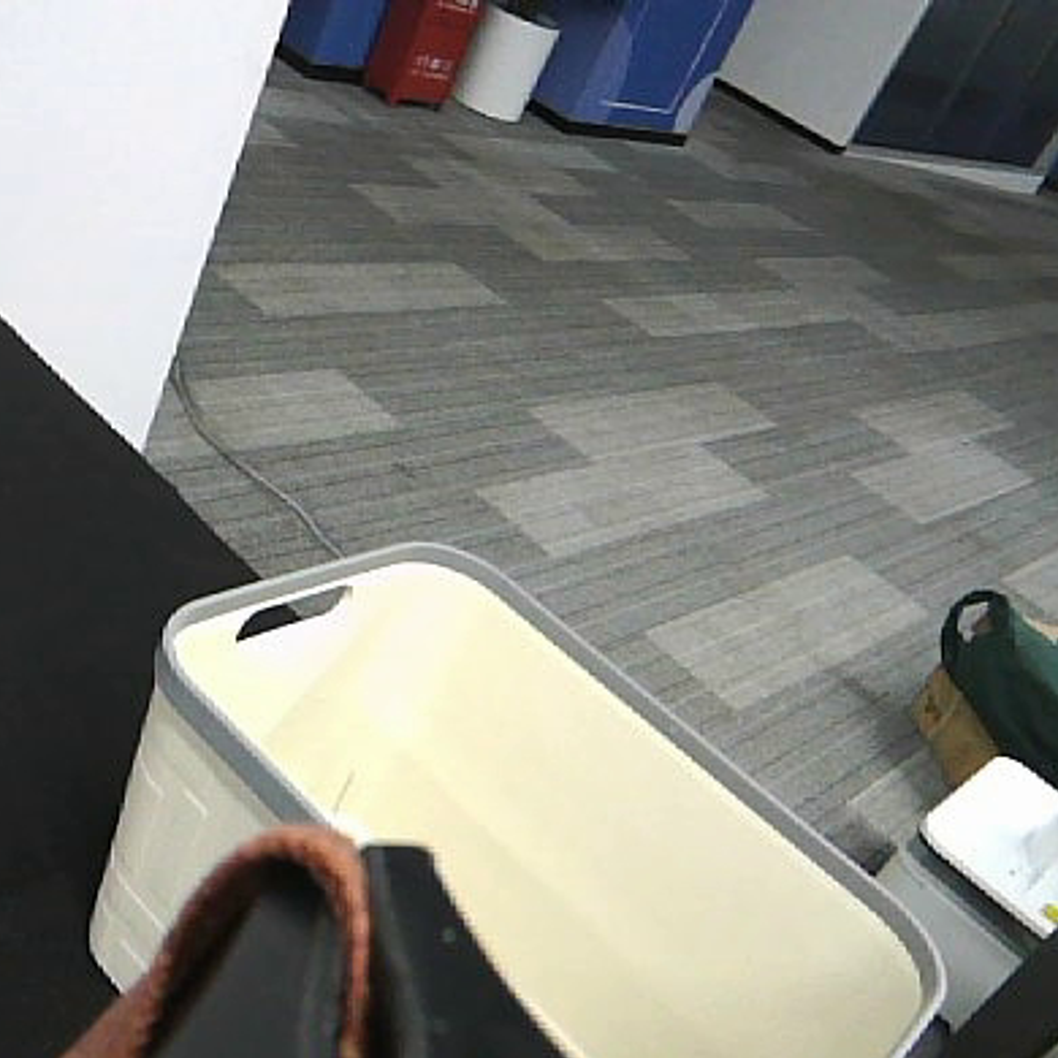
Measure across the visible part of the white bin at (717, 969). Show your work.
Actual size ≈ 38.6 cm
Edges: (149, 720), (940, 996)
Size in the image = √((940 − 149)² + (996 − 720)²) = 838 px
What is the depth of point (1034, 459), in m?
4.290
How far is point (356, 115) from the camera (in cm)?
483.0
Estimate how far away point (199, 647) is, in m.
0.659
